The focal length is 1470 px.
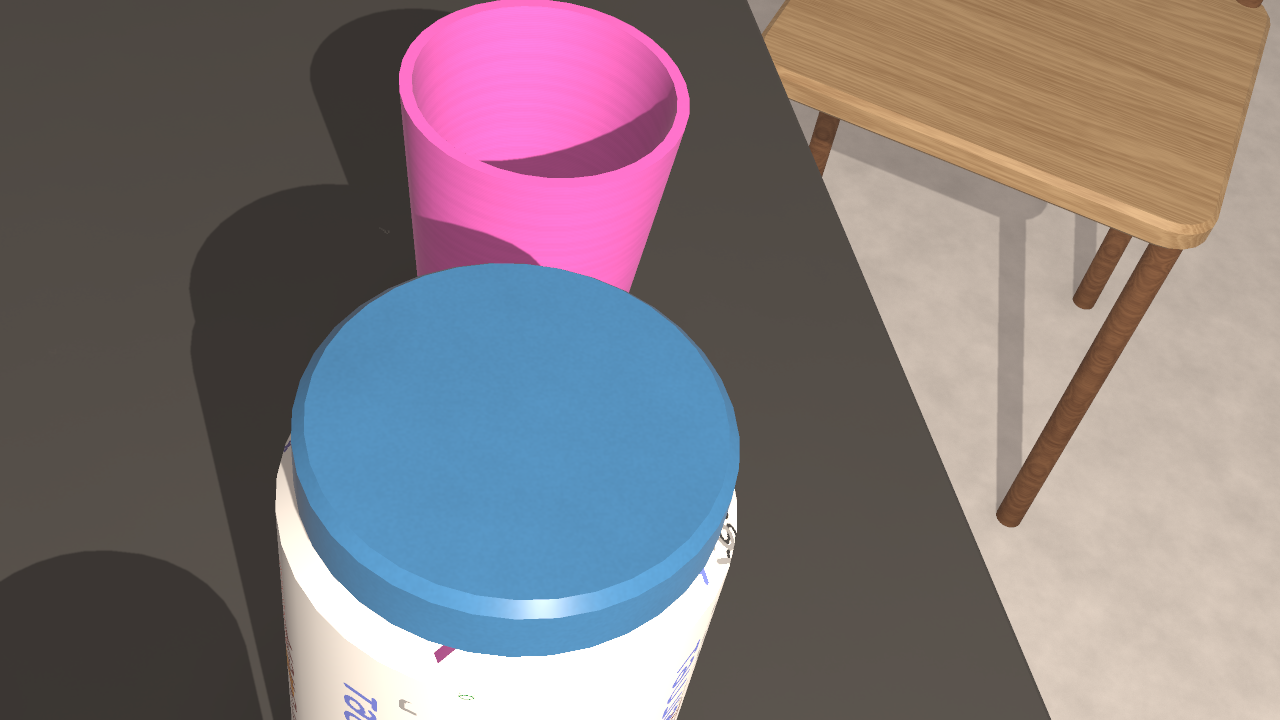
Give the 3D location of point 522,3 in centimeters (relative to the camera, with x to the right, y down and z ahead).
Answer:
(-2.9, -8.9, 36.7)

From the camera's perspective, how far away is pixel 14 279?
1.407ft

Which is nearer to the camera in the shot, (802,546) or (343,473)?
(343,473)

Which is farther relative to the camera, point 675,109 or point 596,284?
point 675,109

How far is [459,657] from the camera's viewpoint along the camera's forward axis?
22.3 cm

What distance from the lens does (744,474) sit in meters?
0.420

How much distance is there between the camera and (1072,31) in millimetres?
1430

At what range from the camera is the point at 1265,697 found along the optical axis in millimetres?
1509

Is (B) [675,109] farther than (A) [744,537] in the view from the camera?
No

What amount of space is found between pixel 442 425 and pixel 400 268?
9.07 inches

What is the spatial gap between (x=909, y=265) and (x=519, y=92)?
4.983 feet

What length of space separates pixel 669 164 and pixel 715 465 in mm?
129

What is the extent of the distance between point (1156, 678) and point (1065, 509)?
8.38 inches

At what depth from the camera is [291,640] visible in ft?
0.836

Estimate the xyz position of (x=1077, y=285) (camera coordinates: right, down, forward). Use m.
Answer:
(0.560, -0.095, 1.876)

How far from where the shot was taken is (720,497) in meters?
0.230

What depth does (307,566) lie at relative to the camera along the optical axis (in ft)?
0.758
